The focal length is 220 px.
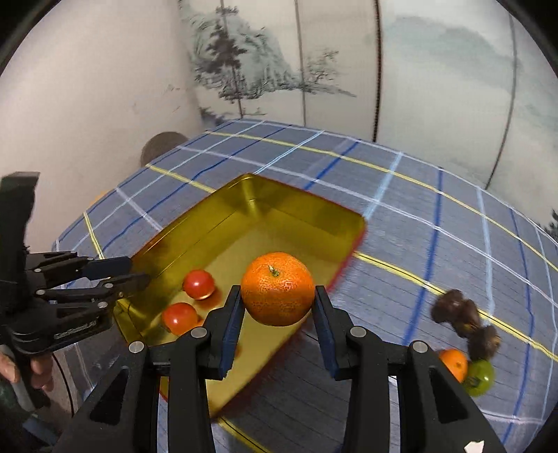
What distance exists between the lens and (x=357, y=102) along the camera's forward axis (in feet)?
2.263

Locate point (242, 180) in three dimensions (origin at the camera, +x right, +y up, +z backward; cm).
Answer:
(-4.6, 7.5, -27.8)

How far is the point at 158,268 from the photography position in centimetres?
22.5

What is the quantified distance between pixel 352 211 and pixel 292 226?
0.084 meters

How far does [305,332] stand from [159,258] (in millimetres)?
179

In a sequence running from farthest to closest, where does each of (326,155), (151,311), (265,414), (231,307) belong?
(326,155)
(151,311)
(265,414)
(231,307)

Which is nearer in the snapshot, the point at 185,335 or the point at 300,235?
the point at 185,335

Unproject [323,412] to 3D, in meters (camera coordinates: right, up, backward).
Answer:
(0.037, -0.141, -0.125)

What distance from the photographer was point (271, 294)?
0.098 metres

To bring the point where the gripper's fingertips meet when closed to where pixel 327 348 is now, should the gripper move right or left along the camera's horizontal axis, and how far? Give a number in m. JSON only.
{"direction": "right", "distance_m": 0.019}

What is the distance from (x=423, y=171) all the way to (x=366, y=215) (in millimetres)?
219

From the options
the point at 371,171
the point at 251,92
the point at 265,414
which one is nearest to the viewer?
the point at 265,414

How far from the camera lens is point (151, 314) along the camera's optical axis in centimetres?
19.9

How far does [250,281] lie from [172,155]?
0.540 m

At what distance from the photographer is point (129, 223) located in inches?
12.49

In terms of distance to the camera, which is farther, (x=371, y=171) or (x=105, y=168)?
(x=105, y=168)

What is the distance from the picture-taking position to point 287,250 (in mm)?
245

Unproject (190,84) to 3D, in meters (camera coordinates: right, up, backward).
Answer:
(-0.712, 1.257, -1.332)

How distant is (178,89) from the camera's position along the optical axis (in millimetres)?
1292

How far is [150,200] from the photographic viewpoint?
0.357 meters

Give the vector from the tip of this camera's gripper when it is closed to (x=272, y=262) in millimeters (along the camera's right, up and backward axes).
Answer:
(-3, 23, 21)

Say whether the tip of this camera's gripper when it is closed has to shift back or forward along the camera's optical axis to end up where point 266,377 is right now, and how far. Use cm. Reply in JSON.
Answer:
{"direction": "forward", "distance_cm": 2.3}

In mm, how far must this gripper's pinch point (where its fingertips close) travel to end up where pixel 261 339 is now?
75

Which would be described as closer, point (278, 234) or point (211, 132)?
point (278, 234)

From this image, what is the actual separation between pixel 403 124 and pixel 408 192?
0.500 metres

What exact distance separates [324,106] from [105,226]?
98.1 centimetres

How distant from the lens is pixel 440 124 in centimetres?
49.7
